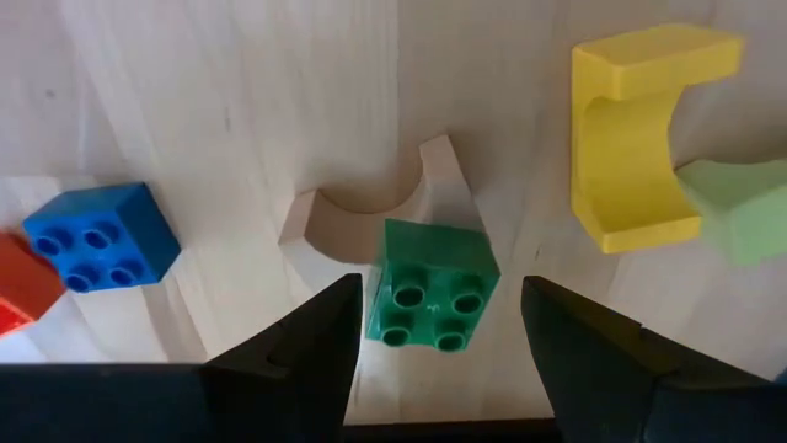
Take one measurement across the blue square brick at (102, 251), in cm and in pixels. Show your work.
True size ≈ 3.5 cm
Edges: (94, 189), (107, 289)
Apparent size = √((107 − 94)² + (289 − 189)²) = 101 px
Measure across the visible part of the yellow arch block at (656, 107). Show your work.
True size ≈ 6.4 cm
Edges: (656, 26), (656, 245)
Apparent size = 245 − 26 = 219 px
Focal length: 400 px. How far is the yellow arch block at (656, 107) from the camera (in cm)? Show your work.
Depth = focal length × true size ÷ apparent size = 400 × 6.4 ÷ 219 = 11.7 cm
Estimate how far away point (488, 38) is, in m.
0.117
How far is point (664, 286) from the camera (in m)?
0.175
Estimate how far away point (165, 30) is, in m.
0.113
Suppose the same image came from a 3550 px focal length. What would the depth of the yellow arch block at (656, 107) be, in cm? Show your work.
Depth = focal length × true size ÷ apparent size = 3550 × 6.4 ÷ 219 = 103.7 cm
